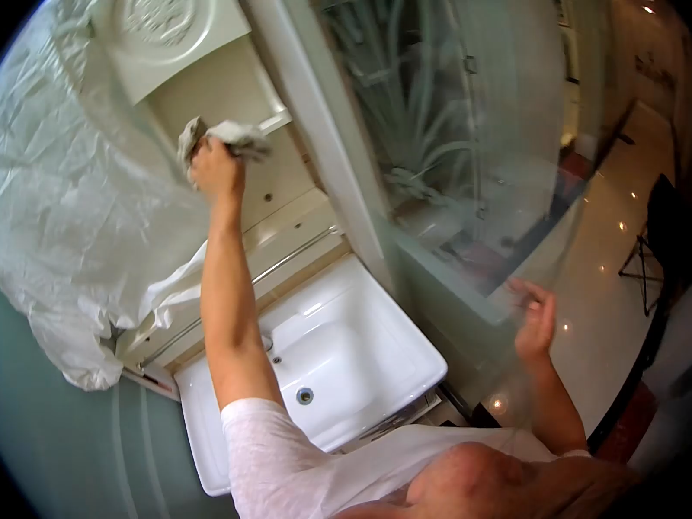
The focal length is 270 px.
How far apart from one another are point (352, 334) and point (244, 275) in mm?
520

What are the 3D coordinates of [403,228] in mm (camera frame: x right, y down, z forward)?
(189, -102, 853)

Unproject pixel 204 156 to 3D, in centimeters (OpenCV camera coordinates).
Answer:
(-22.1, -15.9, 34.7)

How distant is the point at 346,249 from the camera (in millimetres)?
854

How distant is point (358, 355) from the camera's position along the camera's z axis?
77.9 cm

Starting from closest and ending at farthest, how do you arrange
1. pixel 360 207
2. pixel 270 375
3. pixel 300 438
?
pixel 300 438
pixel 270 375
pixel 360 207

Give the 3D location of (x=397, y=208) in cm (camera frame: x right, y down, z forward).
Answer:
(16.1, -16.2, 81.9)

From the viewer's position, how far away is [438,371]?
0.575 metres

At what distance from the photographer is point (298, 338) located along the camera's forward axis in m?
0.848

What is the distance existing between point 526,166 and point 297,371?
62.68 inches

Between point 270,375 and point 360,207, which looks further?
point 360,207

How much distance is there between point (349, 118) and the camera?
1.735 ft

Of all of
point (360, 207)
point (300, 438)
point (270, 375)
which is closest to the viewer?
point (300, 438)

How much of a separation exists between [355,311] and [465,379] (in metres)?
0.699

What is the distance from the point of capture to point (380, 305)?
755 mm

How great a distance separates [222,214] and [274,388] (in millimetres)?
247

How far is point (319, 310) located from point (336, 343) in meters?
0.121

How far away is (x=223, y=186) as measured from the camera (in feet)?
1.151

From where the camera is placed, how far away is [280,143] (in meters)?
0.584

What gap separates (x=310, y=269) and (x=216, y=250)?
0.513 meters

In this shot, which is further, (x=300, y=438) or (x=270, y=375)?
(x=270, y=375)

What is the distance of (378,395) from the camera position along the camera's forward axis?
2.002ft
